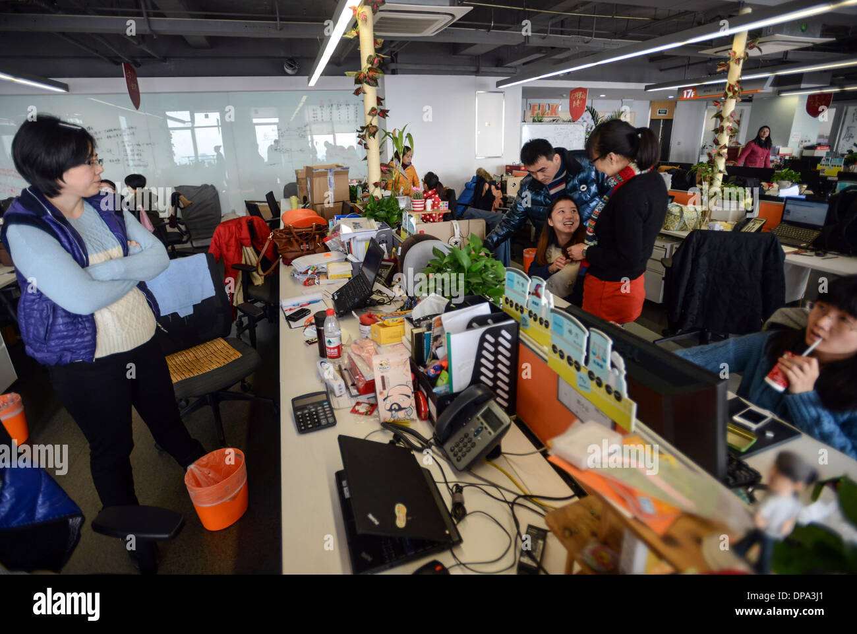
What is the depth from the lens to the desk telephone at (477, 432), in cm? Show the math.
Edge pixels: (435, 444), (494, 395)
Physical size across the view ~ 23.4 cm
Apparent size = sqrt((494 - 435)**2 + (444 - 395)**2) = 77 px
Focal length ~ 450 px
Distance from the camera = focal length * physical size / apparent size = 450 * 23.4 / 77 = 136.8 cm
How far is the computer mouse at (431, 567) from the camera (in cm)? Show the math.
Edge pixels: (412, 573), (449, 573)
Physical size across the view ~ 8.8 cm
Apparent size = 449 - 412 = 37 px
Distance from the camera = focal length * physical size / apparent size = 450 * 8.8 / 37 = 107.0 cm
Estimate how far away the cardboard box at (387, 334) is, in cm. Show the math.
Edge pixels: (371, 333), (405, 333)
Physical size across the view ~ 14.8 cm
Apparent size = 405 - 371 = 34 px
Distance from the camera = focal length * physical size / apparent size = 450 * 14.8 / 34 = 195.9 cm
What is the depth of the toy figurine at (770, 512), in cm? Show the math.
Edge pixels: (804, 458), (753, 568)
Physical size across the view ~ 16.3 cm
Apparent size = sqrt((804 - 753)**2 + (568 - 458)**2) = 121 px
Distance from the camera = focal length * physical size / apparent size = 450 * 16.3 / 121 = 60.6 cm
